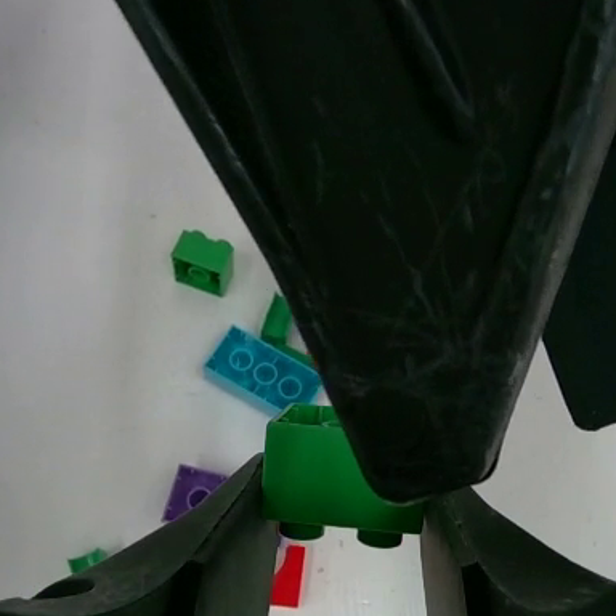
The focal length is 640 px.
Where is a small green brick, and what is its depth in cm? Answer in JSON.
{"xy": [202, 260], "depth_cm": 36.9}
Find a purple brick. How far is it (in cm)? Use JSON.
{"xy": [196, 483], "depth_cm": 33.3}
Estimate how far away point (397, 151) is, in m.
0.060
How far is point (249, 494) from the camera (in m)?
0.116
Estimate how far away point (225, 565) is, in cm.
9.1
